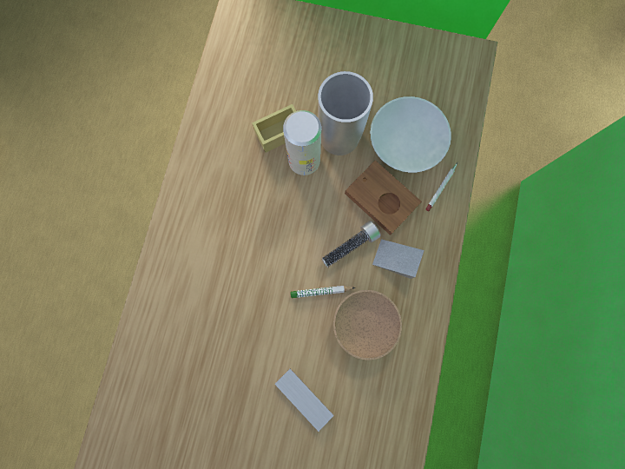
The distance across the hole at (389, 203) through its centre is 36 millimeters.
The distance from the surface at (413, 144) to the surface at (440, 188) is 87 millimeters.
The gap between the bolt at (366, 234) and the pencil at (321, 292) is 31 millimeters.
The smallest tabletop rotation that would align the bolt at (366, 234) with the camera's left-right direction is 34°.
